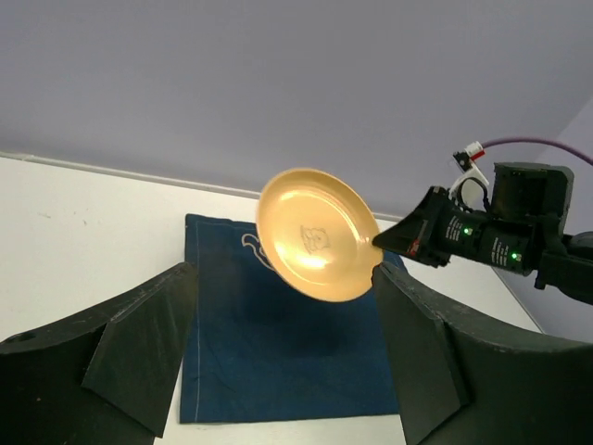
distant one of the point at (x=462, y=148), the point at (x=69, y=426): The point at (x=462, y=148)
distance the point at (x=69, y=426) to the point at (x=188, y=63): 64.1 cm
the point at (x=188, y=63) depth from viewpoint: 60.9 cm
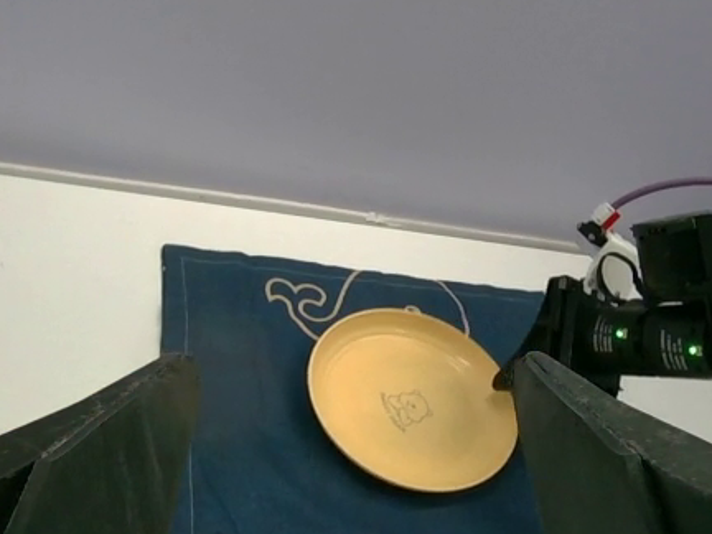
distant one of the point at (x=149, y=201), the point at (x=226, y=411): The point at (x=149, y=201)
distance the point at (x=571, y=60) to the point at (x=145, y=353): 56.5 cm
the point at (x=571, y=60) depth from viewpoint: 74.5 cm
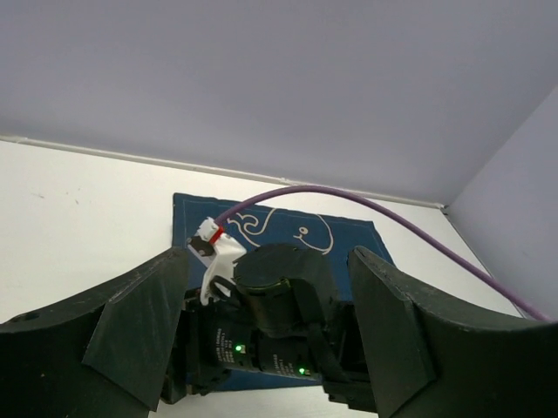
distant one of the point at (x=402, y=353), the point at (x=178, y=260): The point at (x=178, y=260)
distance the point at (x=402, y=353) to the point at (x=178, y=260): 9.0 cm
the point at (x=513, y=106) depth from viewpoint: 82.9 cm
